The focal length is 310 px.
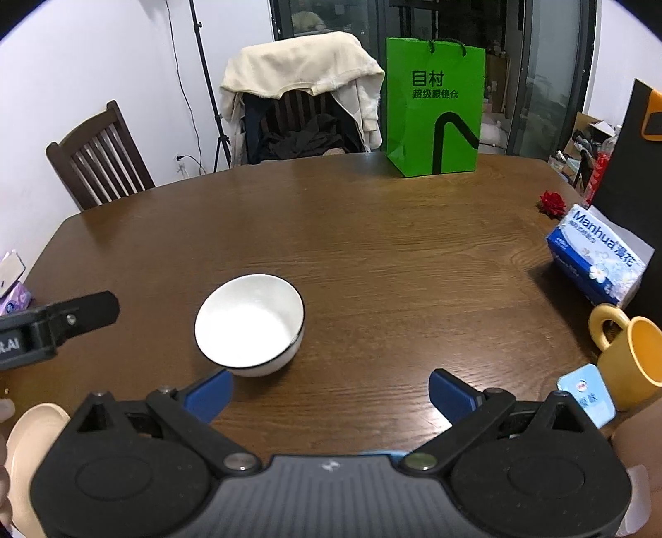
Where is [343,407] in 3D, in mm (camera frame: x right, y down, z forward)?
(10, 107, 289)

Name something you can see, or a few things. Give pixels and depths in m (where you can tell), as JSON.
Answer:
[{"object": "small light-blue packet", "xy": [586, 393], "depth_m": 0.199}, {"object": "yellow ceramic mug", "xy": [629, 360]}, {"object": "blue tissue pack", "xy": [596, 257]}]

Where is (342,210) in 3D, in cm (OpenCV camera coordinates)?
(1.6, -14.4, 48.7)

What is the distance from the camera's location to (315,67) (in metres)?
0.964

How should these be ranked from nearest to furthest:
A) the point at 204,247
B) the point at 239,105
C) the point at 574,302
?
the point at 574,302
the point at 204,247
the point at 239,105

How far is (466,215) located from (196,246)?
447 mm

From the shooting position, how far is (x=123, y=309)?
15.31 inches

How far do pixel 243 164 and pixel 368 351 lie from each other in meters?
1.229

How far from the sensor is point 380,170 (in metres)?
0.567

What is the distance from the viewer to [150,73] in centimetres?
97.6

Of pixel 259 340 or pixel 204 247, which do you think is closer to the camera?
pixel 259 340

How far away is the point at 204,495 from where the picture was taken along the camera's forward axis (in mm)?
43

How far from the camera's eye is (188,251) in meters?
0.456

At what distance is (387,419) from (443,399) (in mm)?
177

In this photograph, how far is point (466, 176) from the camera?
1.784ft

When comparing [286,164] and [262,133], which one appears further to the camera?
[262,133]

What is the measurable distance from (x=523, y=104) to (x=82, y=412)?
8.642 ft

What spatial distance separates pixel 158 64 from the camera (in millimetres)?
1014
